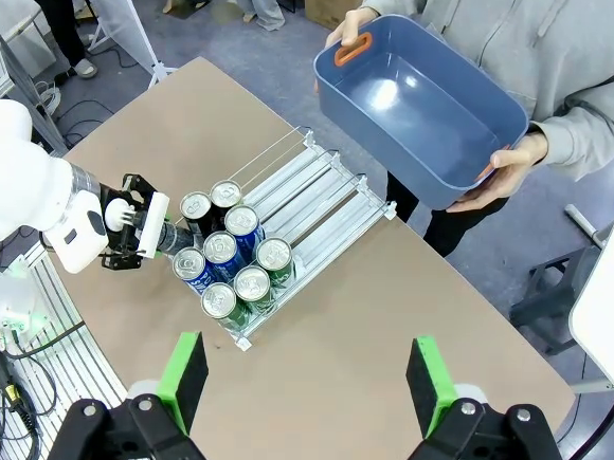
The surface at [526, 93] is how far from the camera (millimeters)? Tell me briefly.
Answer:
Approximately 512 millimeters.
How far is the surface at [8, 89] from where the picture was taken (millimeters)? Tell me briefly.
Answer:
Roughly 1190 millimeters from the viewpoint.
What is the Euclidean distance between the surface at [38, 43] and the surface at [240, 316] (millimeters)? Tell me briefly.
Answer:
Roughly 2698 millimeters in a straight line.
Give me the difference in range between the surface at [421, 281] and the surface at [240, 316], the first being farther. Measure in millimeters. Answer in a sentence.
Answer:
My estimate is 92 millimeters.
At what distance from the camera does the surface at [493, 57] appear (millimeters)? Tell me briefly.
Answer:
About 508 millimeters.
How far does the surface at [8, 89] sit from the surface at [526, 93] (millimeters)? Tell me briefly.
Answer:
Roughly 1801 millimeters.
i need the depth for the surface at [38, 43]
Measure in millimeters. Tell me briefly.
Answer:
Depth: 1976 millimeters.
